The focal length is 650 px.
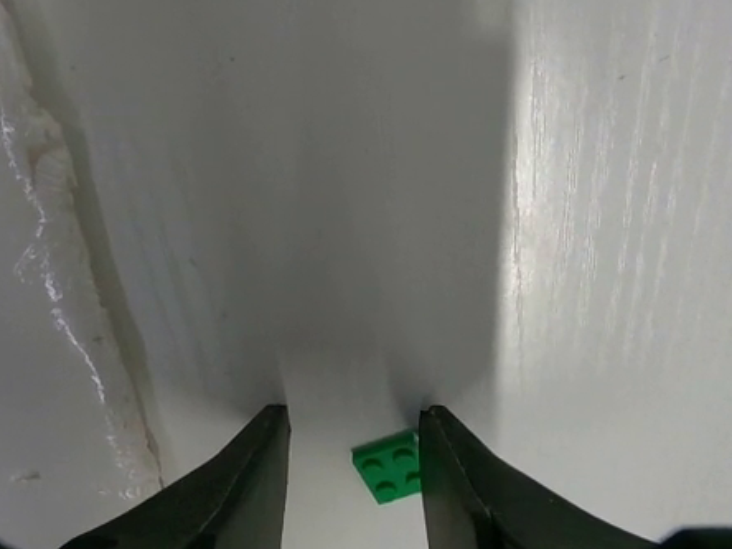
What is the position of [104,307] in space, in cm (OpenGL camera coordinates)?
(-5.4, -0.7, -13.2)

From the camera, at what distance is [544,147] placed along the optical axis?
11.6 centimetres

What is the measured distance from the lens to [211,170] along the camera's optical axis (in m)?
0.12

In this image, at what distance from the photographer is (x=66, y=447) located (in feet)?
0.48

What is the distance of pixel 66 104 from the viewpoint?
0.375ft

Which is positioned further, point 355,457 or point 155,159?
point 355,457

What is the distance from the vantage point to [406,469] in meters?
0.15

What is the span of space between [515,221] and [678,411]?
2.40 inches

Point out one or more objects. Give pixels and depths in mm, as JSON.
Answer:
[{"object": "small green lego", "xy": [386, 467], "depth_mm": 148}]

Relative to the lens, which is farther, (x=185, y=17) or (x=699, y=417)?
(x=699, y=417)

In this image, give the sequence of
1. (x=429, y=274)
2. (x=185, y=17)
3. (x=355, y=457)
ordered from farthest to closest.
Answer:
(x=355, y=457)
(x=429, y=274)
(x=185, y=17)

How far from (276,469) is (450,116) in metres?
0.07

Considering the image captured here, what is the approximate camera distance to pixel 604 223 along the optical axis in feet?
0.40

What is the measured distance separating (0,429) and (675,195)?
0.15m

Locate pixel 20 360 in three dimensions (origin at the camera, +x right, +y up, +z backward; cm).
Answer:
(-7.3, -1.8, -13.6)

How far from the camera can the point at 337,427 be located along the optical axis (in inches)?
5.73

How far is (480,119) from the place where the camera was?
0.11m

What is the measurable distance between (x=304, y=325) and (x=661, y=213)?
7.2 cm
